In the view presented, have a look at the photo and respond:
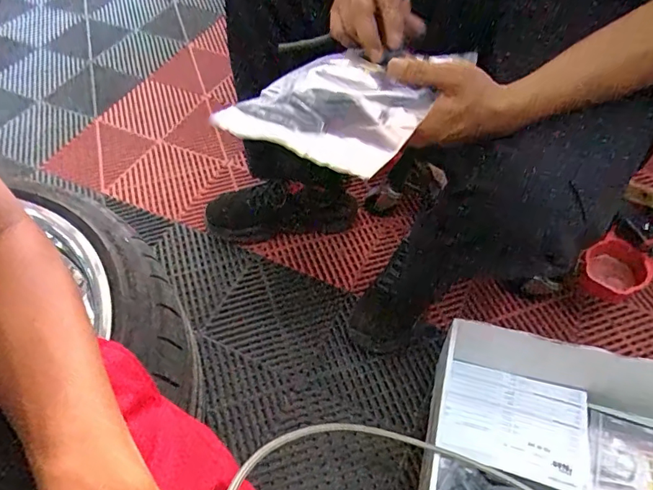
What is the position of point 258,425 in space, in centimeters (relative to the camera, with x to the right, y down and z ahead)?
(-10.6, 28.3, 78.1)

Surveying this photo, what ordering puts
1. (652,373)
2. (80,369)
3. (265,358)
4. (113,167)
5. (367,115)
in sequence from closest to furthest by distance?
1. (80,369)
2. (367,115)
3. (652,373)
4. (265,358)
5. (113,167)

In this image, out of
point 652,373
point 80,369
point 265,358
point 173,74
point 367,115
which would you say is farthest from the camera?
point 173,74

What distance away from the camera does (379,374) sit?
82.8cm

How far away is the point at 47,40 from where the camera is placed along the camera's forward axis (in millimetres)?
1533

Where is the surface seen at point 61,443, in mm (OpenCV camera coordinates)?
(-138, 103, 257)

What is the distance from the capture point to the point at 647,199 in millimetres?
879

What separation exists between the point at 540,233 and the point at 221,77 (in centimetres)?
91.3

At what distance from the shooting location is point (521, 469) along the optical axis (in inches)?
27.55

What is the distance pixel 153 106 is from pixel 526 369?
1108 millimetres

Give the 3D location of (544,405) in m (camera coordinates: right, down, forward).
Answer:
(0.329, 0.242, 0.747)

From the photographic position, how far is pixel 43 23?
63.60 inches

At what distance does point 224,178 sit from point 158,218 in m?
0.168

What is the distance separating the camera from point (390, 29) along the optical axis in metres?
0.508

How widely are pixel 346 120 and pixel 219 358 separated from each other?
1.829 ft

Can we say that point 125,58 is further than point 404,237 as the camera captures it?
Yes

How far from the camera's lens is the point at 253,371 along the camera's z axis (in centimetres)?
83.6

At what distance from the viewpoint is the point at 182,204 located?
1.082 metres

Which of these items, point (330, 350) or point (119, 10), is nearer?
point (330, 350)

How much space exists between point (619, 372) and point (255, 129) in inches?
25.01

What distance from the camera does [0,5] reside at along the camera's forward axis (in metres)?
1.697

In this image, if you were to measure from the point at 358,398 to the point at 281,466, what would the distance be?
0.158 m

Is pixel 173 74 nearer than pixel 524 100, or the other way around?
pixel 524 100
